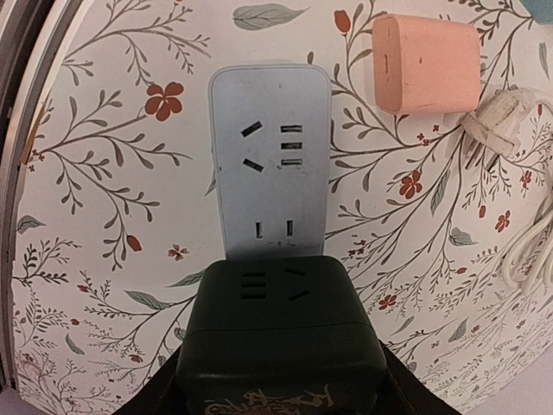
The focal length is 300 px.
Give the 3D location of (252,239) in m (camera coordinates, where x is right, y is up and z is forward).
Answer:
(-0.011, -0.014, 0.122)

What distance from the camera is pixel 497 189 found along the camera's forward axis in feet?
0.517

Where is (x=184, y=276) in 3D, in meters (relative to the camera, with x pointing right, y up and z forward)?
(-0.054, -0.041, 0.162)

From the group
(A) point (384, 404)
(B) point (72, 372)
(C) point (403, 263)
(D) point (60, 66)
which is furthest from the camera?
(B) point (72, 372)

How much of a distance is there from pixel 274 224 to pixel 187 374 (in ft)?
0.228

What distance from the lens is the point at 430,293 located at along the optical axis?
192 mm

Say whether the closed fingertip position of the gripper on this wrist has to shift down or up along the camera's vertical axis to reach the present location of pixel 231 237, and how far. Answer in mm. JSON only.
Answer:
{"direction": "up", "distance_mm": 39}

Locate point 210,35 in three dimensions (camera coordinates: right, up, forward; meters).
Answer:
(-0.029, 0.072, 0.108)

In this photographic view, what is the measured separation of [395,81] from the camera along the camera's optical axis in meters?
0.103

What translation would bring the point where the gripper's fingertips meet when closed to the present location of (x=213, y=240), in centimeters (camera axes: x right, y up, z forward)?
(-3.5, 3.4, 6.0)

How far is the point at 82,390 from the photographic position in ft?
0.734

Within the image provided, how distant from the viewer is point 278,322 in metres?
0.079

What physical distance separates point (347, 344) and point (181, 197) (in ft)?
0.344

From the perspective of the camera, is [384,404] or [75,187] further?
[75,187]

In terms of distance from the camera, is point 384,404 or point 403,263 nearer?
point 384,404

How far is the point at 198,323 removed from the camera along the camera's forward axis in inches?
3.12

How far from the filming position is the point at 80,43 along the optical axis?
100 millimetres

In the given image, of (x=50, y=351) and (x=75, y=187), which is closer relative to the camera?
(x=75, y=187)

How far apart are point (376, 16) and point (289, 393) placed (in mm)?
146

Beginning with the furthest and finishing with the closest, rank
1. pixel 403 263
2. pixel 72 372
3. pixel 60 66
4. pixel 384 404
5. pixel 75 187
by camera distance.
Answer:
pixel 72 372 → pixel 403 263 → pixel 75 187 → pixel 60 66 → pixel 384 404

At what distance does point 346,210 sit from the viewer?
15.3cm

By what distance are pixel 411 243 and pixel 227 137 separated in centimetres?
12.8

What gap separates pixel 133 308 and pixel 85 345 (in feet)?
0.266

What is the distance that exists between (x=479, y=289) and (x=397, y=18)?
21.8 centimetres

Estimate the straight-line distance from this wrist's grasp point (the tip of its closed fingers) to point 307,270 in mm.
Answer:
33

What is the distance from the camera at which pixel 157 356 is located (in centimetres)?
19.6

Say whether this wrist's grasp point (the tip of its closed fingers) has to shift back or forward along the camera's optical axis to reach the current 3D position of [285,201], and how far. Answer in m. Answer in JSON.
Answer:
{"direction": "forward", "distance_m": 0.022}
